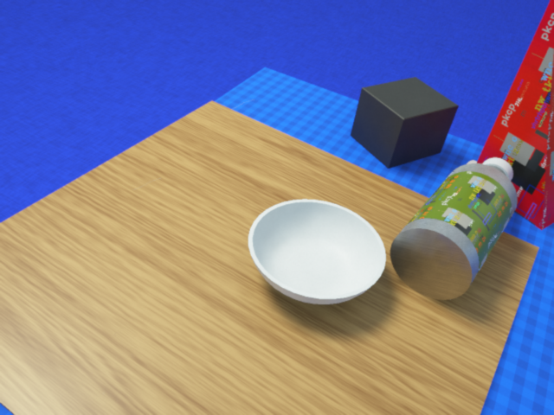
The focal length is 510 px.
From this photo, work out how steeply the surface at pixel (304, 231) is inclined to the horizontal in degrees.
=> around 41 degrees
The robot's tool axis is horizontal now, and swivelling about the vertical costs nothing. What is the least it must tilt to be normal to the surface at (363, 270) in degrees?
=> around 42 degrees
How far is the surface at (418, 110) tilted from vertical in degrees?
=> around 89 degrees
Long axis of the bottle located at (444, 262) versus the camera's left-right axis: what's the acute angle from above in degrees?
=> around 53 degrees
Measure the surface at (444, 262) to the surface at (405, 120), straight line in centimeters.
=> around 18 cm
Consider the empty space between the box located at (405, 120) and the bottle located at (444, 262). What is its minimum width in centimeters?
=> around 7 cm
